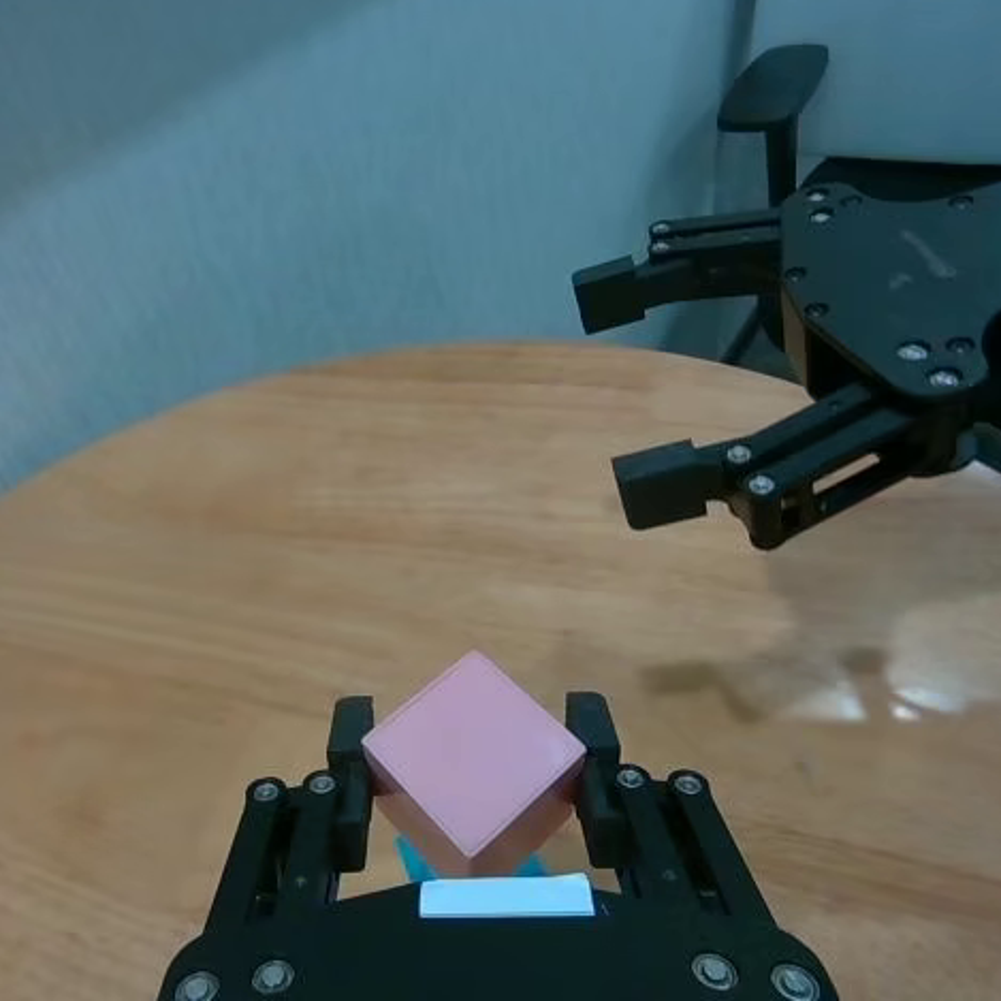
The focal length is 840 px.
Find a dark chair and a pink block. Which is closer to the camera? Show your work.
Dark chair: pixel (784, 86), depth ≈ 98.1 cm
Pink block: pixel (472, 756), depth ≈ 14.9 cm
Comparison: 14.9 < 98.1
Closer: pink block
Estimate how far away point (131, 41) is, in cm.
44.2
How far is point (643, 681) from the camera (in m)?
0.288
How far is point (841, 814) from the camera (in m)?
0.244
